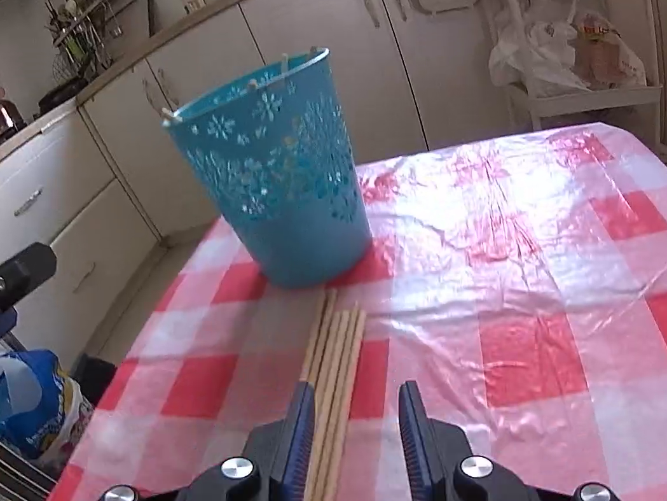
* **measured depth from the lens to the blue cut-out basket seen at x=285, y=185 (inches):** 9.5
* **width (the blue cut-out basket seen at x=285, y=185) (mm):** 106
